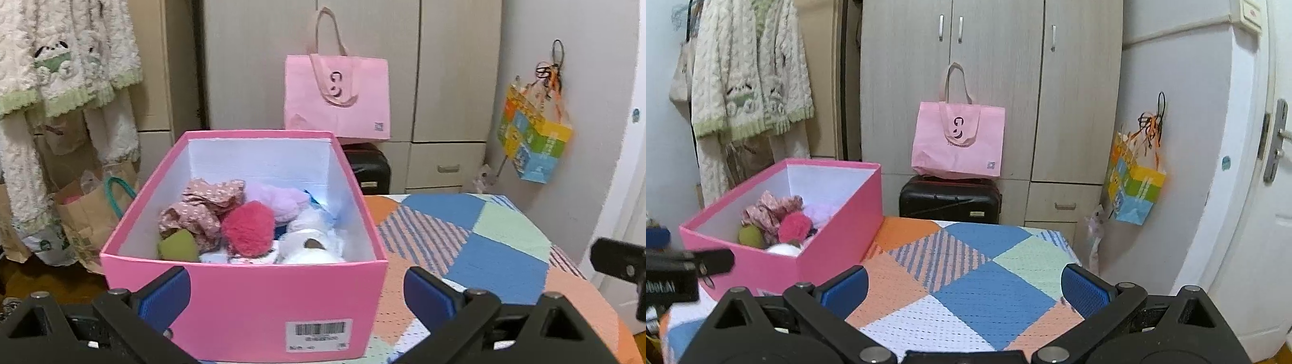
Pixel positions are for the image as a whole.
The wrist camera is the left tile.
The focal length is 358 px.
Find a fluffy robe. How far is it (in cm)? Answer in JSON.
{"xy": [60, 20], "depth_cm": 71.3}
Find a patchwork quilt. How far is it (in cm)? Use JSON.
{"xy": [494, 246], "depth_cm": 41.9}
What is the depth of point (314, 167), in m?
0.498
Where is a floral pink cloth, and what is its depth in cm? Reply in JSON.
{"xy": [204, 209], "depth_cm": 35.9}
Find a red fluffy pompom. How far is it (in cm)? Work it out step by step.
Pixel: (248, 227)
Opposite edges: (221, 229), (274, 229)
Size in pixels = 274 - 221 = 53 px
Actual size ~ 5.8 cm
Depth = focal length * actual size / size in pixels = 358 * 5.8 / 53 = 39.2 cm
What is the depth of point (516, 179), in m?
1.084
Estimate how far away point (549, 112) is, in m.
0.810
